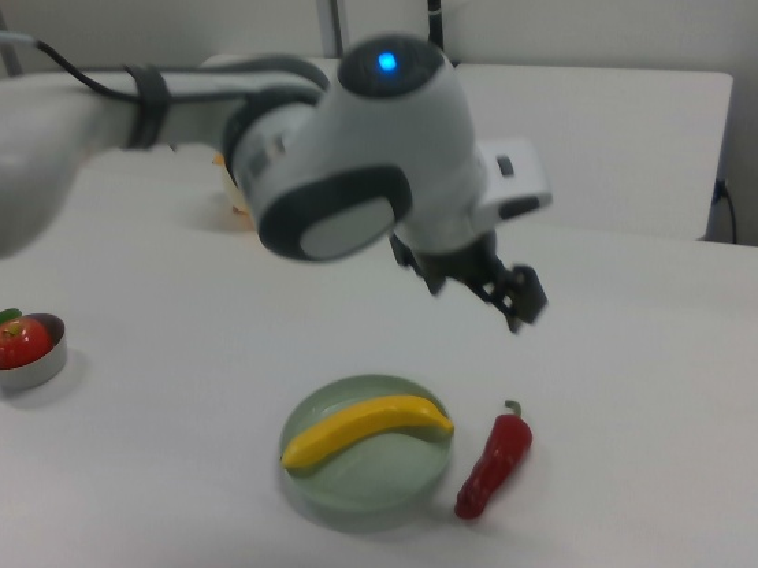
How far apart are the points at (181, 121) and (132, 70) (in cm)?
5.2
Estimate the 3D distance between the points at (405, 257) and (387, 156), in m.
0.25
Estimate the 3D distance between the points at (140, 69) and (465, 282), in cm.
33.4
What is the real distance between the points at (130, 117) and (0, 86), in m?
0.11
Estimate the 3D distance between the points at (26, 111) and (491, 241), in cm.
38.9
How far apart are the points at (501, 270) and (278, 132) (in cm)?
25.1
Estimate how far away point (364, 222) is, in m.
0.58
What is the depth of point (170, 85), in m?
0.60
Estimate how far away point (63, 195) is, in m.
0.51
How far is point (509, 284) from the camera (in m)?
0.72
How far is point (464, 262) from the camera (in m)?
0.69
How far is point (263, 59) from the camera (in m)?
0.64
